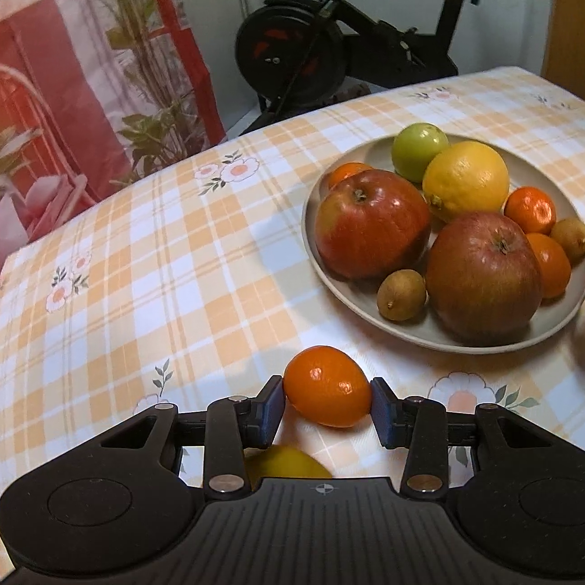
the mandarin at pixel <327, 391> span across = 3.4 centimeters
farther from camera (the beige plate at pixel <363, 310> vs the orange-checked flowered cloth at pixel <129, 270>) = the orange-checked flowered cloth
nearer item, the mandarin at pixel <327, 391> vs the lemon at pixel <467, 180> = the mandarin
